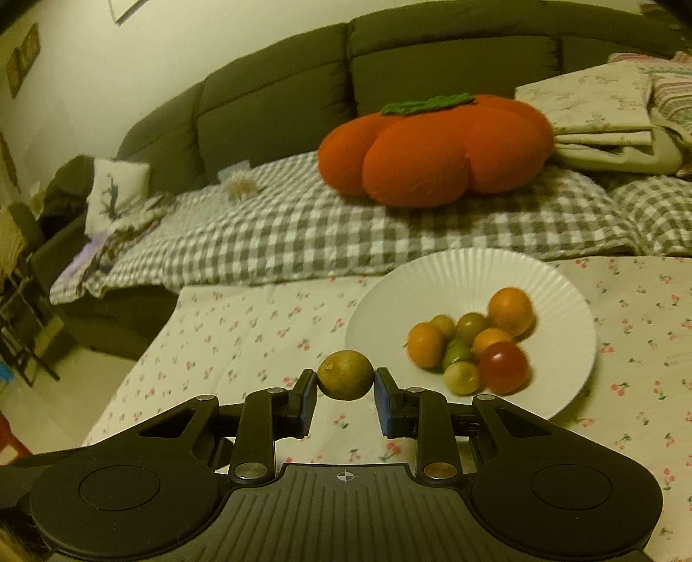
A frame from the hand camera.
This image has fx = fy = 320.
As for the spot at pixel [215, 298] and the spot at pixel [392, 69], the farther away is the spot at pixel [392, 69].
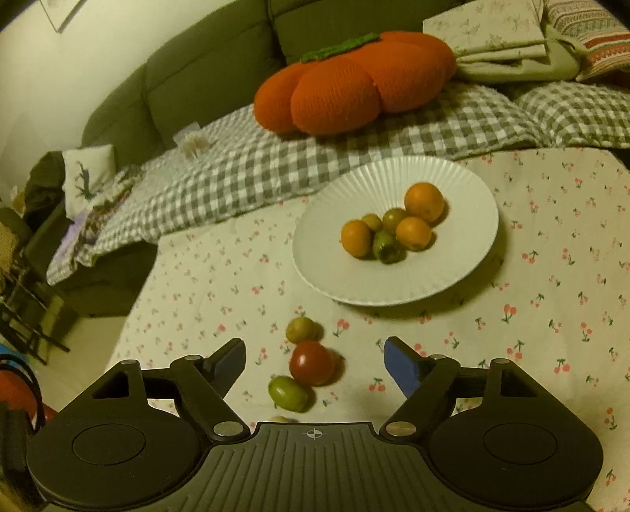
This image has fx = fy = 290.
As for the spot at pixel [372, 311] and the spot at pixel [82, 275], the farther away is the spot at pixel [82, 275].
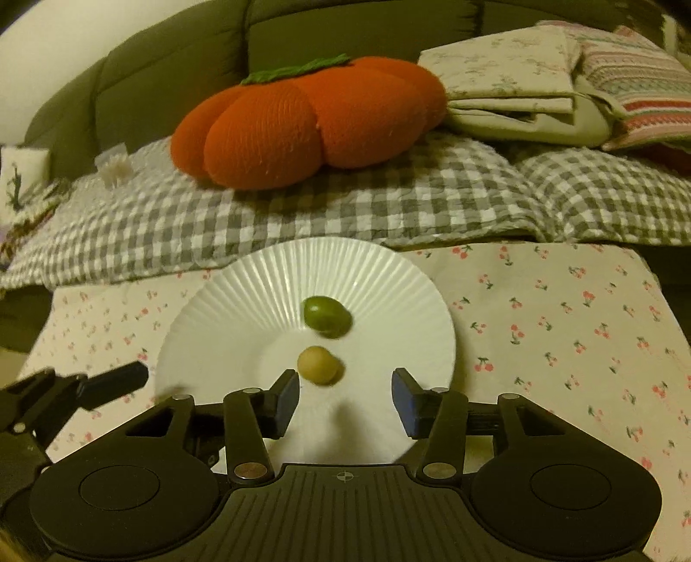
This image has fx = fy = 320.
As for the spot at pixel [170, 119] and the spot at pixel [604, 250], the farther away is the spot at pixel [170, 119].
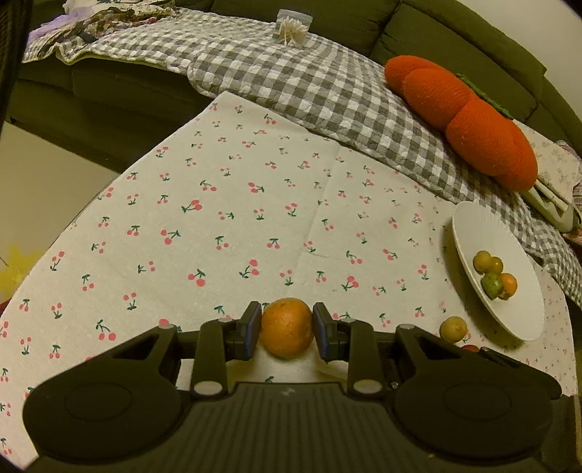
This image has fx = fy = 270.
As for the spot at pixel [94, 146] and the spot at pixel [206, 35], the farther away is the spot at pixel [94, 146].
